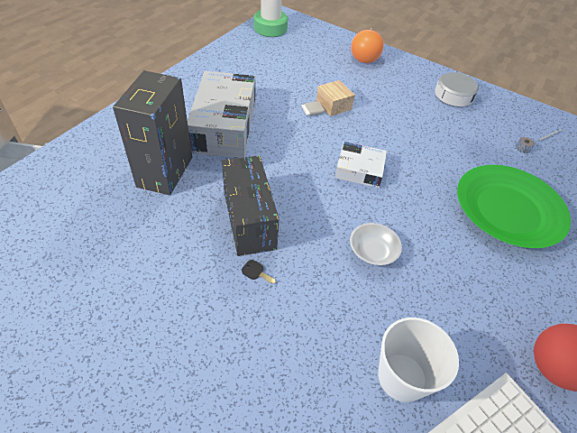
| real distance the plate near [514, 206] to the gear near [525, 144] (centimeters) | 16.1 |
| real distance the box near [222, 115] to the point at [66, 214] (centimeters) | 30.1 |
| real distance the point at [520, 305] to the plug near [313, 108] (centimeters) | 51.4 |
